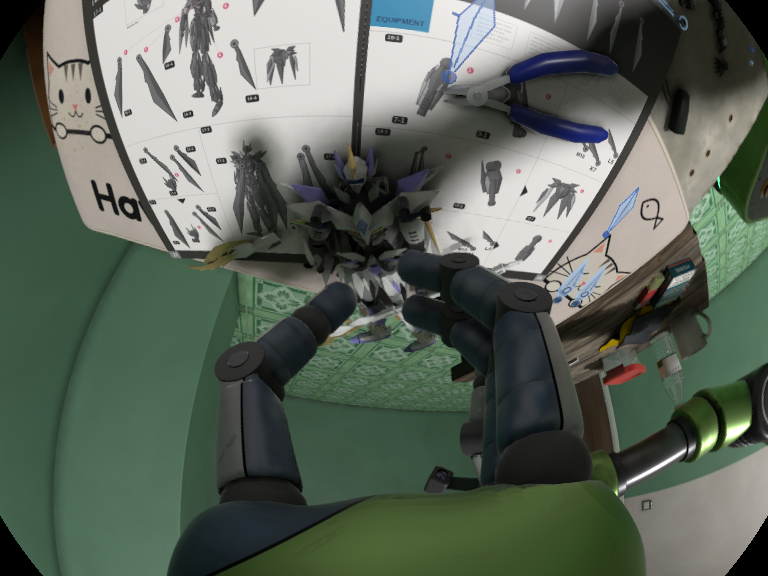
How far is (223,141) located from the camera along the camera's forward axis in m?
0.130

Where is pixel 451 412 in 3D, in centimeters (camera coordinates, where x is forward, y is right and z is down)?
(247.8, 68.6, 126.5)

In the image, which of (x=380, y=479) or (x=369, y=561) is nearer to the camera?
(x=369, y=561)

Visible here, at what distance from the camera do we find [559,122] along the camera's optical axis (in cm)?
11.1

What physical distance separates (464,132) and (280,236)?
0.150 m

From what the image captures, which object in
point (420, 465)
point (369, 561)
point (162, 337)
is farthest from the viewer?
point (420, 465)

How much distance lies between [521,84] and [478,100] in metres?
0.030

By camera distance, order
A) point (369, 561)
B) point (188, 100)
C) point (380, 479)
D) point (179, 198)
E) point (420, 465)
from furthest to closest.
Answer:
1. point (420, 465)
2. point (380, 479)
3. point (179, 198)
4. point (188, 100)
5. point (369, 561)

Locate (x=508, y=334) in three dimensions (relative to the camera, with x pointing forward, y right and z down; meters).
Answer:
(0.063, 0.032, 0.012)

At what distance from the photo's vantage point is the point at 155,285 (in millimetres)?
537

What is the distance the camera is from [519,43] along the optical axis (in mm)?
83

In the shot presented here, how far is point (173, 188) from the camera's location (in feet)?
0.498

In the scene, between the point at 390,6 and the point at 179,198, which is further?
the point at 179,198

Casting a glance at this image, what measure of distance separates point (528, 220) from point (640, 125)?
0.398 ft

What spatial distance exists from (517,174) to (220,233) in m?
0.230

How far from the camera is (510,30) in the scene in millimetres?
78

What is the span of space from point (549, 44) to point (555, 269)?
0.679 ft

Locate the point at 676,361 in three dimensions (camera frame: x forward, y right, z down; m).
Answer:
(0.355, 0.712, 0.179)

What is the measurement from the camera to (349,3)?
7.3 centimetres

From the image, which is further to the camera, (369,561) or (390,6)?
(390,6)

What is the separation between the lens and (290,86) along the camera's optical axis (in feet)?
0.356

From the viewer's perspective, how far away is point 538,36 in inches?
3.04

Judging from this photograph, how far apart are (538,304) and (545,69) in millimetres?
123
